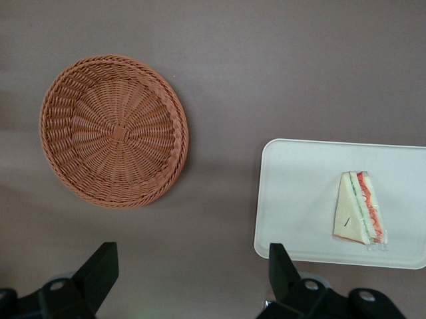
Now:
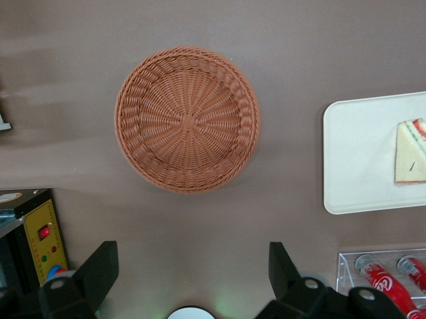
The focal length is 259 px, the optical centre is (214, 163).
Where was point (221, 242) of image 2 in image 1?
[142, 266]
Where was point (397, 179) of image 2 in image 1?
[334, 232]
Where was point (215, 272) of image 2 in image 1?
[133, 297]
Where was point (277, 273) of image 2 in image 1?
on the gripper
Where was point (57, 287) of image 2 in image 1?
on the gripper
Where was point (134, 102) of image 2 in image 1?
[65, 103]
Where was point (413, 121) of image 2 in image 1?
[358, 173]
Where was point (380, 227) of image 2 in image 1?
hidden
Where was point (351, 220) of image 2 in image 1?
hidden
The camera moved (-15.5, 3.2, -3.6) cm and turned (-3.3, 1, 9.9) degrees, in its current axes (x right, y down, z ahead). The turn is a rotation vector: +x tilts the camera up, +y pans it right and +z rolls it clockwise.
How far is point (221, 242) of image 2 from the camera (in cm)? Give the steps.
Same point in image 1: (142, 266)
Lens distortion: small
Without the rotation = (142, 266) rotated by (3.3, -1, -9.9) degrees = (156, 260)
Disparity in x = 156 - 221 = -65 px
Pixels from centre = 156 - 214 = -58 px
Depth = (focal length * move right - pixels from centre * move ahead) / disparity = (259 * (-15.5) - (-58) * (-3.6)) / (-65) = (-4014.5 - 208.8) / (-65) = -4223.3 / (-65) = 65.0 cm
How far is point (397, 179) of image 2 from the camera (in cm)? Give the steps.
Same point in image 1: (334, 232)
Lens distortion: small
Without the rotation = (334, 232) rotated by (3.3, -1, -9.9) degrees = (336, 195)
Disparity in x = 336 - 397 = -61 px
Pixels from centre = 336 - 214 = 122 px
Depth = (focal length * move right - pixels from centre * move ahead) / disparity = (259 * (-15.5) - 122 * (-3.6)) / (-61) = (-4014.5 - (-439.2)) / (-61) = -3575.3 / (-61) = 58.6 cm
